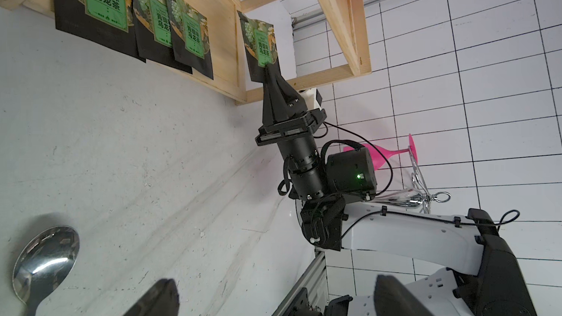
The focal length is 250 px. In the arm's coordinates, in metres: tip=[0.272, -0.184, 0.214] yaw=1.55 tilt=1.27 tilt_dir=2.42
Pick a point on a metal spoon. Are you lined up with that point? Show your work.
Metal spoon: pixel (47, 258)
Going straight down, the gripper lands at: (24, 268)
Error right in the image ≈ 0.010 m
Error up in the image ≈ 0.006 m
Image right, in the arm's axes = (cos(yaw), sin(yaw)) = (cos(1.55), sin(1.55)) = (0.021, 1.000)
Image up, in the arm's axes = (-sin(yaw), cos(yaw)) = (-1.000, 0.021)
Move = error right * image right + error up * image up = 0.010 * (0.021, 1.000) + 0.006 * (-1.000, 0.021) = (-0.006, 0.010) m
New position = tip + move = (0.272, -0.184) + (-0.006, 0.010) = (0.266, -0.174) m
Length of the move = sqrt((-0.006)^2 + 0.010^2) = 0.012 m
Lined up (within 0.02 m)? 0.012 < 0.02, so yes
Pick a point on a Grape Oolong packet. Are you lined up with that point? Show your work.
Grape Oolong packet: pixel (154, 41)
Going straight down, the gripper lands at: (24, 268)
Error right in the image ≈ 0.051 m
Error up in the image ≈ 0.213 m
Image right, in the arm's axes = (cos(yaw), sin(yaw)) = (cos(1.55), sin(1.55)) = (0.021, 1.000)
Image up, in the arm's axes = (-sin(yaw), cos(yaw)) = (-1.000, 0.021)
Move = error right * image right + error up * image up = 0.051 * (0.021, 1.000) + 0.213 * (-1.000, 0.021) = (-0.212, 0.055) m
New position = tip + move = (0.272, -0.184) + (-0.212, 0.055) = (0.060, -0.129) m
Length of the move = sqrt((-0.212)^2 + 0.055^2) = 0.219 m
Lined up (within 0.02 m)? 0.219 >= 0.02, so no
